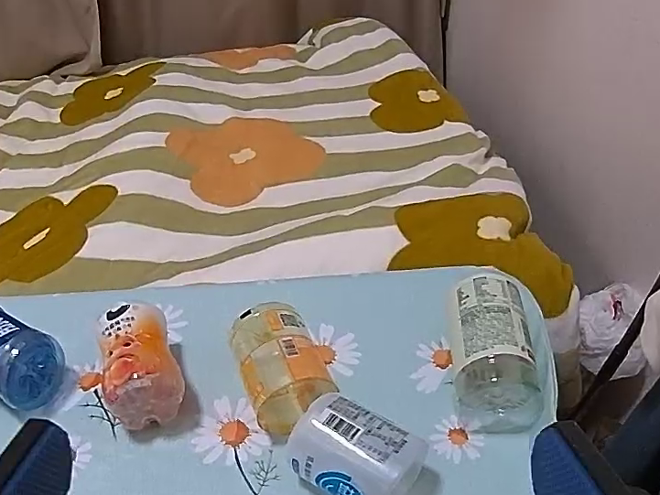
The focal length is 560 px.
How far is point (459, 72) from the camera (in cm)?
141.2
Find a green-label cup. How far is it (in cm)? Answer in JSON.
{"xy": [497, 356], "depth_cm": 35.9}
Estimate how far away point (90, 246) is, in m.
0.800
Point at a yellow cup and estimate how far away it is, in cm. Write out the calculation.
Pixel: (280, 370)
Opposite edges: (243, 383), (318, 349)
Apparent size = sqrt((318 - 243)^2 + (383 - 349)^2) = 82 px
Physical size: about 5.6 cm
Distance = focal length * physical size / apparent size = 560 * 5.6 / 82 = 38.2 cm
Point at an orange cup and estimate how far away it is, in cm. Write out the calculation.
Pixel: (138, 370)
Opposite edges: (101, 373), (174, 356)
Apparent size = sqrt((174 - 101)^2 + (373 - 356)^2) = 75 px
Physical size: about 5.3 cm
Distance = focal length * physical size / apparent size = 560 * 5.3 / 75 = 39.6 cm
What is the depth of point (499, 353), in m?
0.358
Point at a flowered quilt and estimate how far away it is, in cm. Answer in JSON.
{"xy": [147, 177], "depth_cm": 92.0}
